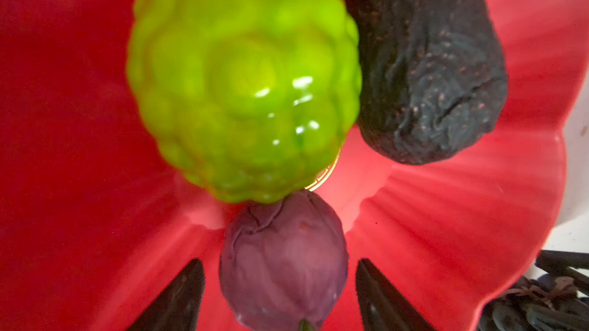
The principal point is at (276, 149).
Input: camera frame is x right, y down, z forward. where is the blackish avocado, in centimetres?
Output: (5.5, -1.8, 7.8)
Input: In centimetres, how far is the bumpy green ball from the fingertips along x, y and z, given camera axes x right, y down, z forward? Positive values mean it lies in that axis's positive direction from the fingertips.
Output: (-0.7, -6.6, -5.0)
